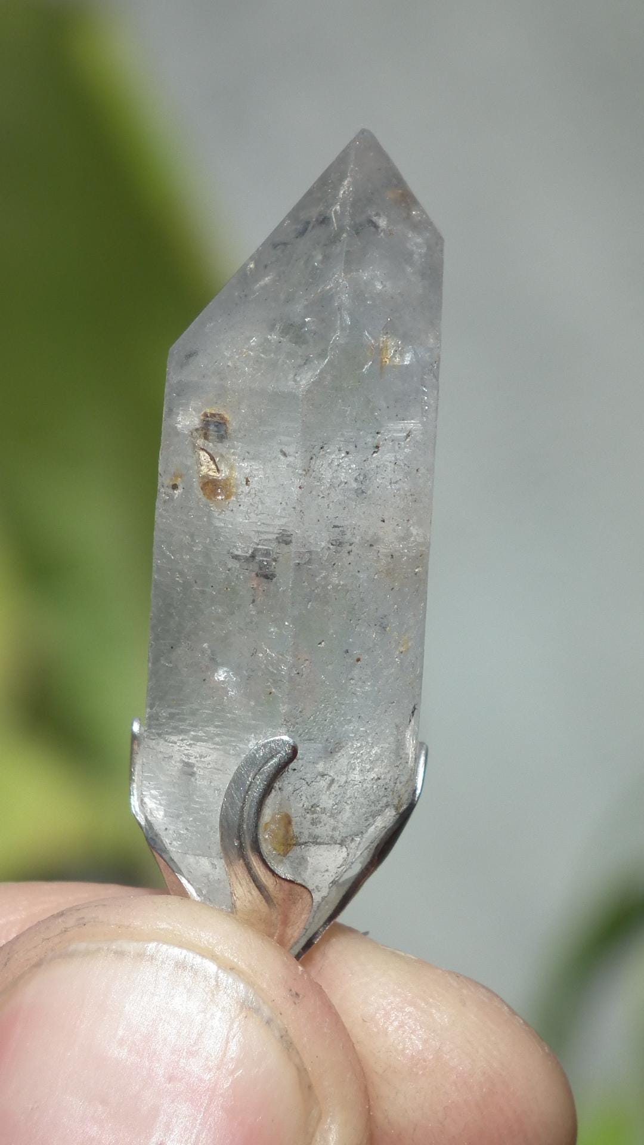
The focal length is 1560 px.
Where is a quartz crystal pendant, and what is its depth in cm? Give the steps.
Position in the image: (298, 560)
Edges: (252, 921), (355, 136)
Size in the image = √((355 − 252)² + (921 − 136)²) = 792 px
Physical size ≈ 3.8 cm
Depth = focal length × physical size / size in the image = 1560 × 3.8 / 792 = 7.5 cm
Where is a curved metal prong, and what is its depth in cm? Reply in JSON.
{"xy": [247, 854], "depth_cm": 7.5}
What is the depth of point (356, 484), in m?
0.075
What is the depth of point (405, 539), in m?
0.076
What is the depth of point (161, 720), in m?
0.077
